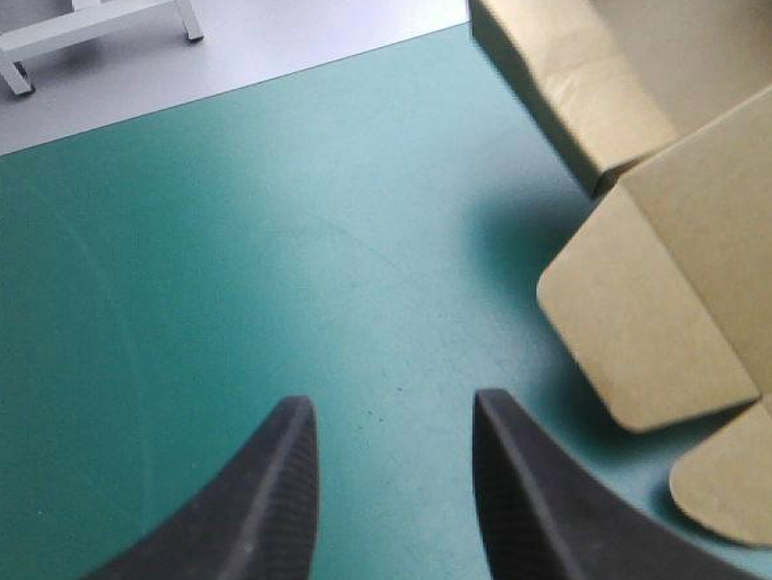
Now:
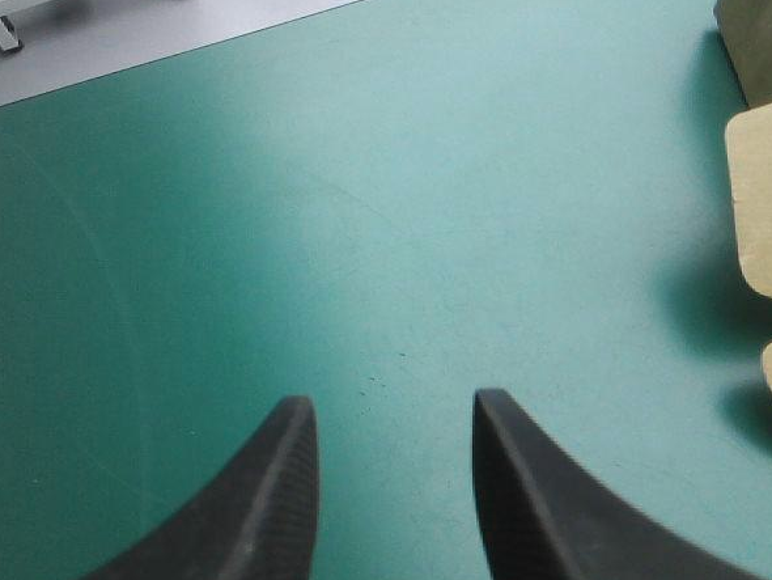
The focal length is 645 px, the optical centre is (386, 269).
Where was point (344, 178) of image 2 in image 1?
[344, 219]
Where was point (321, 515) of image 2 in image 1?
[318, 546]
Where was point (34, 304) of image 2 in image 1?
[43, 339]
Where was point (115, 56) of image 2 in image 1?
[123, 102]
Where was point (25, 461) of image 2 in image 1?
[30, 493]
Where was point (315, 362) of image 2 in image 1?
[315, 395]
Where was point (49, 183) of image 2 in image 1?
[60, 223]
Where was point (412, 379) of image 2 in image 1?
[409, 412]
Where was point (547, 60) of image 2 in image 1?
hidden
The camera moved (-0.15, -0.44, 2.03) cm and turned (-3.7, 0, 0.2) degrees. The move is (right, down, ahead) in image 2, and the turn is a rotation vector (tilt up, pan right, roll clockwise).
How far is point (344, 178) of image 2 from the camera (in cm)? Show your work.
Same point in image 1: (344, 219)
Lens distortion: small
Corrected for the turn = (344, 219) rotated by (3.7, 0, -0.2) degrees = (343, 177)
Parallax in x = 343 − 344 = -1 px, too small to triangulate
Estimated depth ≈ 59.9 cm
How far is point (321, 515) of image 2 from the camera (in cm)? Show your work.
Same point in image 1: (318, 546)
Lens distortion: small
Corrected for the turn = (318, 546) rotated by (3.7, 0, -0.2) degrees = (321, 498)
Parallax in y = 498 − 515 = -17 px
Pixels from centre = 498 − 269 = 229 px
Depth = (focal length × move down − pixels from centre × move ahead) ÷ parallax = (645 × (-0.44) − 229 × 2.03) ÷ (-17) = (-283.8 − 464.87) ÷ (-17) = -748.67 ÷ (-17) = 44.0 cm
